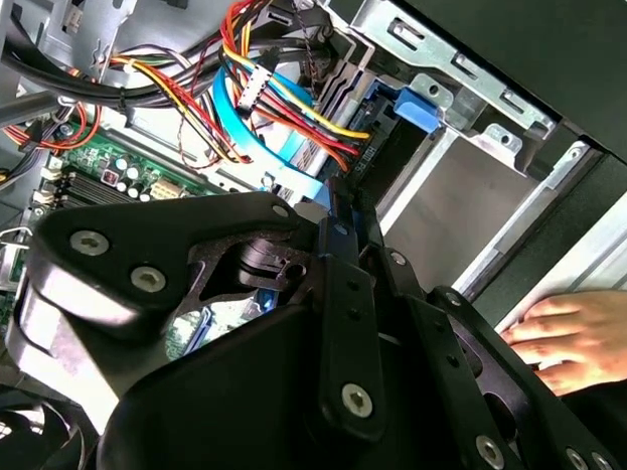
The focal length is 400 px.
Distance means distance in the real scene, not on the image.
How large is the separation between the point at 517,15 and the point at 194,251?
11.9 centimetres

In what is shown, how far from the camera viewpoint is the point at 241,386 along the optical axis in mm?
67

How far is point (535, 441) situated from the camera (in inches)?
3.26

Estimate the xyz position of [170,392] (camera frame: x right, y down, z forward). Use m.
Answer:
(-0.022, 0.024, 0.061)

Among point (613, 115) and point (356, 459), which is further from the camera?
point (613, 115)

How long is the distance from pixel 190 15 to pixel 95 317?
259 millimetres

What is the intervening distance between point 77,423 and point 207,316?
5.41 inches

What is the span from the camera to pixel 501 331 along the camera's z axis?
0.408 m

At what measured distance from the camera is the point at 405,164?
0.162 m

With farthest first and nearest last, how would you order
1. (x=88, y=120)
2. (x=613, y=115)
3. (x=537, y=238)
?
1. (x=88, y=120)
2. (x=537, y=238)
3. (x=613, y=115)

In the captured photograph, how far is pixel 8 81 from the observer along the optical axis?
20.4cm

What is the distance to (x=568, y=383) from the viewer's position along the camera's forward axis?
1.195 ft

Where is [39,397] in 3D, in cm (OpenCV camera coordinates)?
(-22.9, 13.5, 32.8)

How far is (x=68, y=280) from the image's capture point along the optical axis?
6.6cm

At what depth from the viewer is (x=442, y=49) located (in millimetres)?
129

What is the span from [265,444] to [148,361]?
0.026m

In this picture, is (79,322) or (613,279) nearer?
(79,322)

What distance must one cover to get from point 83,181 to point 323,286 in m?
0.270

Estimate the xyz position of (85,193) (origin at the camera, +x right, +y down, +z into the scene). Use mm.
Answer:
(-171, -31, 296)

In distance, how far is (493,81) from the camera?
0.439ft

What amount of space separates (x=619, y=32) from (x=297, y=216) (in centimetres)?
11.8

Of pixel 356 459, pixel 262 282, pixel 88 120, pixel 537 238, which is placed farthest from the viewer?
pixel 88 120

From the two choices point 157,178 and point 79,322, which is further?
point 157,178
